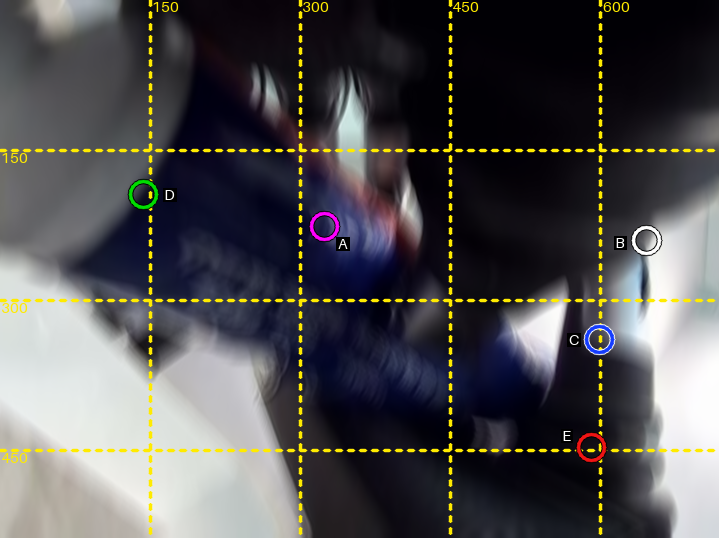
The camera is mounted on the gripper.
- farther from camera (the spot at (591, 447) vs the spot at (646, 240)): the spot at (591, 447)
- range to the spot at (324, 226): 3 inches
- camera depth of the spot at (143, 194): 3 inches
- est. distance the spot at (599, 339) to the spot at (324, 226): 3 inches
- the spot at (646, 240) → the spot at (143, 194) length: 3 inches
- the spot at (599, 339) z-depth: 4 inches
